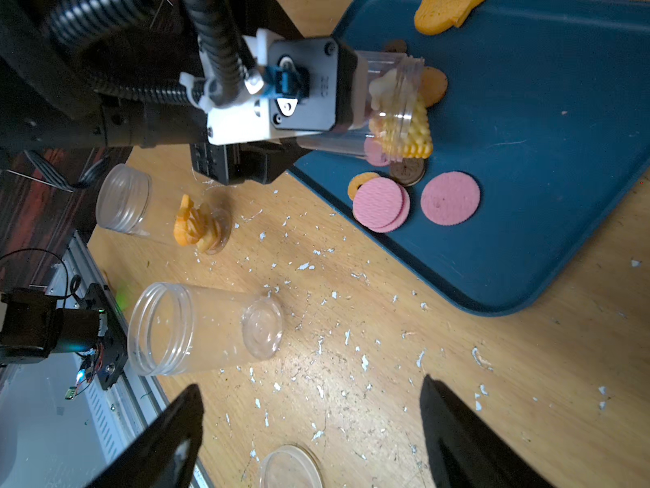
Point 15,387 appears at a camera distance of 57.3 centimetres.
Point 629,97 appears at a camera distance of 19.0 centimetres.
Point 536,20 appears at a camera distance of 22.8 centimetres.
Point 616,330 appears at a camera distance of 17.0 centimetres.
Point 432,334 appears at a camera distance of 21.5 centimetres.
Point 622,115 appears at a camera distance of 18.9 centimetres.
